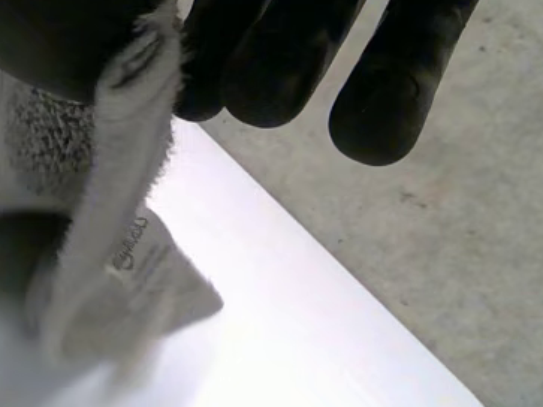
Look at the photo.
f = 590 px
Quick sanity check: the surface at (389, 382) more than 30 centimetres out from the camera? yes
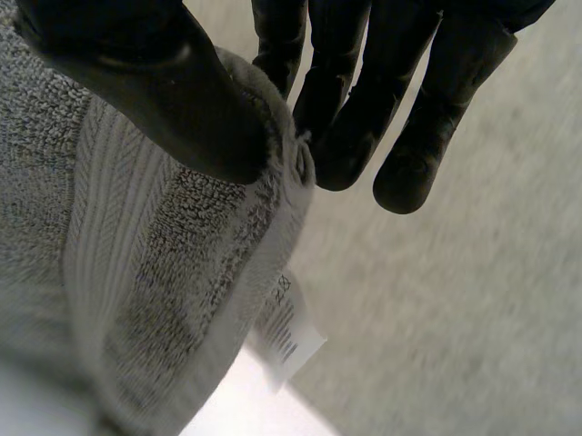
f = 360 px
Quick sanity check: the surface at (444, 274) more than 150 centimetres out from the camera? no
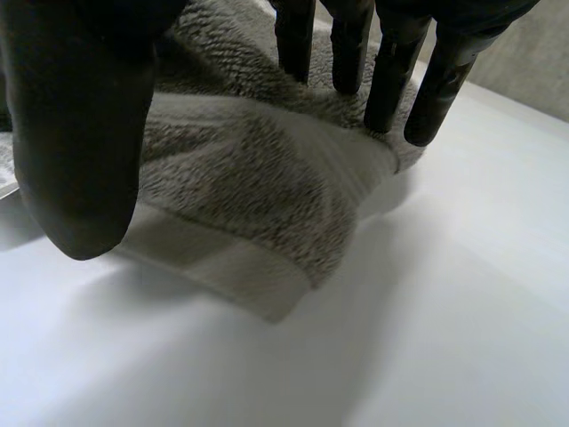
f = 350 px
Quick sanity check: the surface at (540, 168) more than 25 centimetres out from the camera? yes
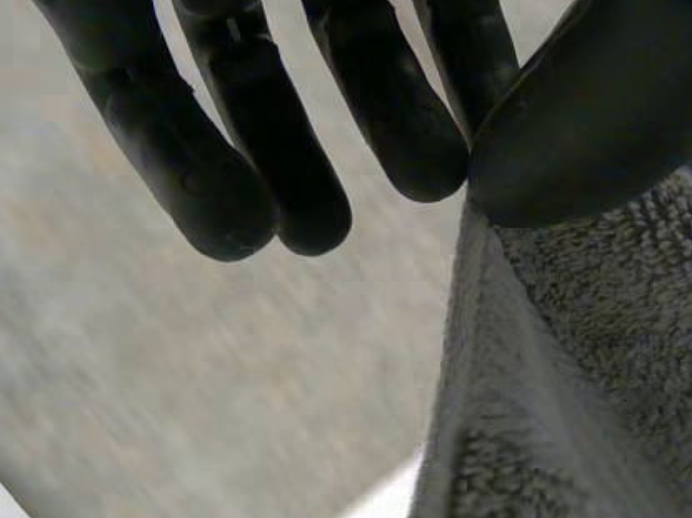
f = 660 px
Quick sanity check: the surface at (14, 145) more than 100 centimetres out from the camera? no
